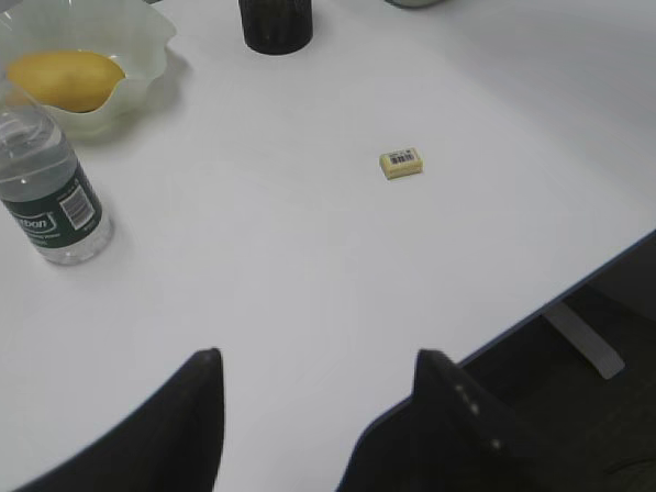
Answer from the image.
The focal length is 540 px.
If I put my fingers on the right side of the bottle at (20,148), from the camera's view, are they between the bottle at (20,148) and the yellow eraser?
yes
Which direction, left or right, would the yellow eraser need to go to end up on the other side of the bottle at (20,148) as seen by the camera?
left
